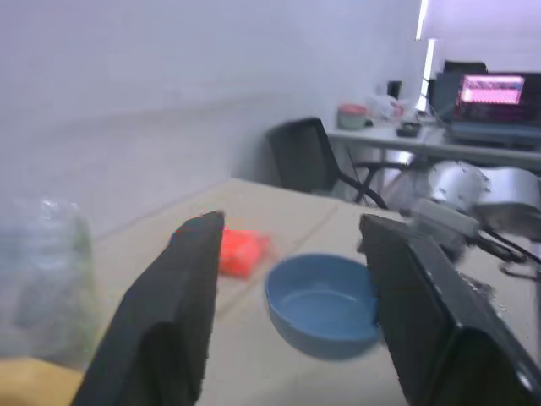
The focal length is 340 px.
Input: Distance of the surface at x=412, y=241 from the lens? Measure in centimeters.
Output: Roughly 7.4 centimeters.
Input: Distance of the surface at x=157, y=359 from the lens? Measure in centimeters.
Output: Roughly 6.2 centimeters.
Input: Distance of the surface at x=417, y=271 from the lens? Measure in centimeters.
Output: Roughly 6.7 centimeters.
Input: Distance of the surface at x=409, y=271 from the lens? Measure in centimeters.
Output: Roughly 7.0 centimeters.
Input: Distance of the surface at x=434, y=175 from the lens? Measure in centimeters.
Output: Roughly 33.7 centimeters.
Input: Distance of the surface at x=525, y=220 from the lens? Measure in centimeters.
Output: Roughly 30.9 centimeters.
